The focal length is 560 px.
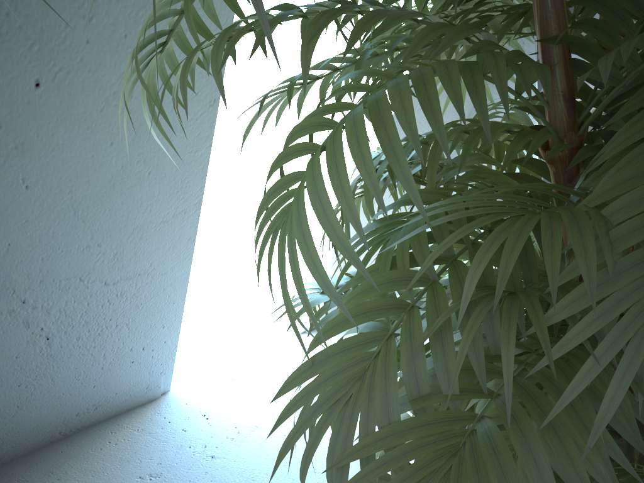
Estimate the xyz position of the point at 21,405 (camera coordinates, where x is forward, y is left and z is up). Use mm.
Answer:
(1789, 965, -526)

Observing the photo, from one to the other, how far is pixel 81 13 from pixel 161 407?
1640mm

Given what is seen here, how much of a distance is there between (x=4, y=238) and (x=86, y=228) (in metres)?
0.19

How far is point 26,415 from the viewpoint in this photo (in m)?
1.85

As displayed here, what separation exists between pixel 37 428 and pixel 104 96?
4.43 feet

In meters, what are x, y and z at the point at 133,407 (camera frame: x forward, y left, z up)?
(2.24, 0.76, -0.67)

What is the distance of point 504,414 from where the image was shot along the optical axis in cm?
34

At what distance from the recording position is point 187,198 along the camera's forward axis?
1.54 meters

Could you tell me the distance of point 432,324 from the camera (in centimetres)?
38

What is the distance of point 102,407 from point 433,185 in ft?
6.45

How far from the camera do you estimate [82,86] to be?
112 centimetres

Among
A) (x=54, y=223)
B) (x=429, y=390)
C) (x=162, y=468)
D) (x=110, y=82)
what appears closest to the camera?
(x=429, y=390)

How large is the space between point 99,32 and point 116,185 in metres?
0.40

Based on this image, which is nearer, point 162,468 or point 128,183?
point 128,183

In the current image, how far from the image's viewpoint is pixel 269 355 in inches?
101

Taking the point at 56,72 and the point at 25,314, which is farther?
the point at 25,314

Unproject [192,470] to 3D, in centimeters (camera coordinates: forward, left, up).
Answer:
(184, 43, -75)

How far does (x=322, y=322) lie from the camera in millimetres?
746

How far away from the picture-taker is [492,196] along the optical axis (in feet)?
1.29

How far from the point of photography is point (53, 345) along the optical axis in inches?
65.5

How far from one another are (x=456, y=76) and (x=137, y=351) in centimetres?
183

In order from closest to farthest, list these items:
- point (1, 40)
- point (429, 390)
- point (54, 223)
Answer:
point (429, 390) < point (1, 40) < point (54, 223)
